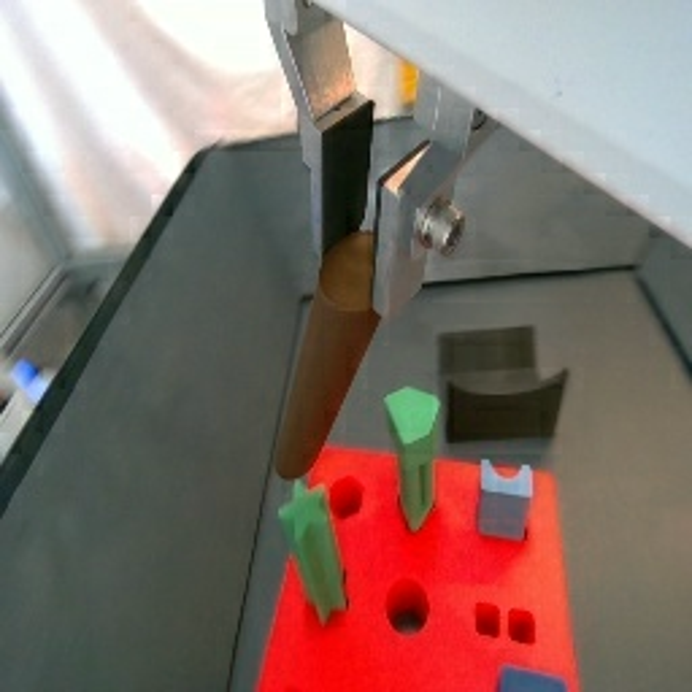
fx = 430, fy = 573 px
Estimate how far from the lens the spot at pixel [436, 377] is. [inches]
21.6 in.
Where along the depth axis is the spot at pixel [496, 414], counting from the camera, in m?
0.459 m.
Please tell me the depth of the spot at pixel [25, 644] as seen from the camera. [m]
0.291 m.
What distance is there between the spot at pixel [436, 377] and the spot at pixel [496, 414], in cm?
10.4 cm.
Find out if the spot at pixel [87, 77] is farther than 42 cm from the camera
Yes.
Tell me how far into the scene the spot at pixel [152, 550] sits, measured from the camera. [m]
0.373 m.
